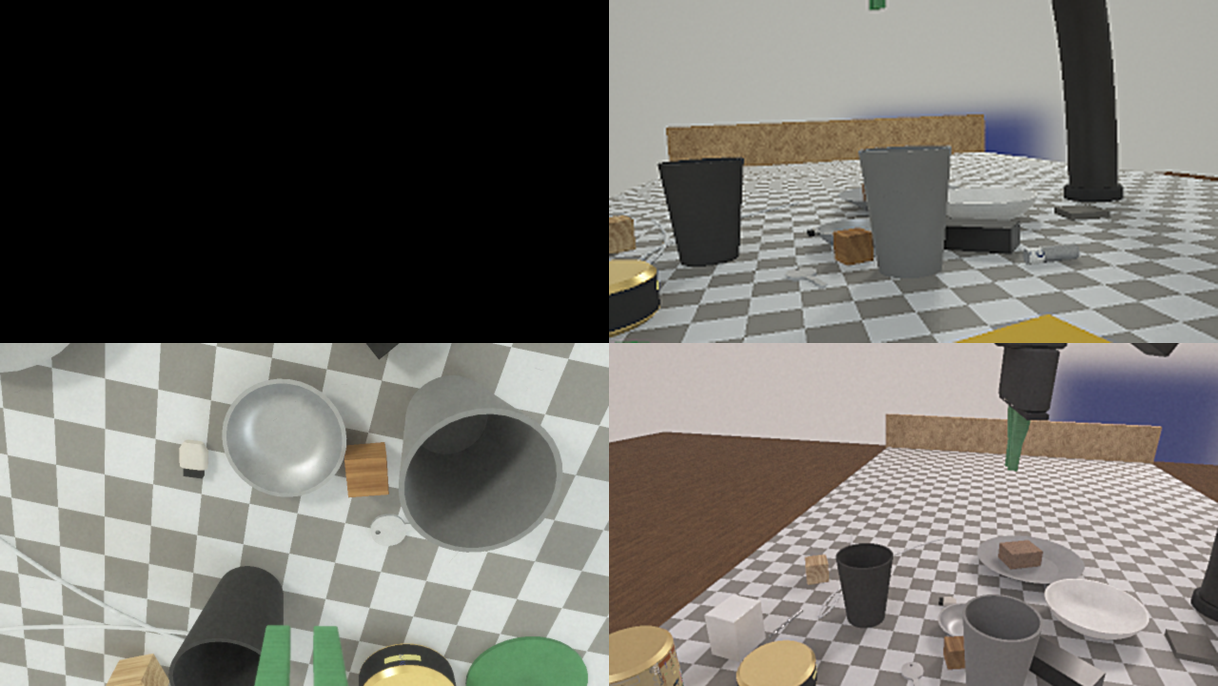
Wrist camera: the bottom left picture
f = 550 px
For the block at (139,673) versus the key at (389,529), closer to the camera is the key.
For the plug at (193,458) versus point (576,683), closer to the camera is the plug at (193,458).
For point (320,622) versus the bowl at (284,437), closer to the camera is the bowl at (284,437).
Seen from the camera, the cube at (367,470) lies at a depth of 0.373 meters.
The camera is separated from the cup at (474,468) by 0.363 meters.
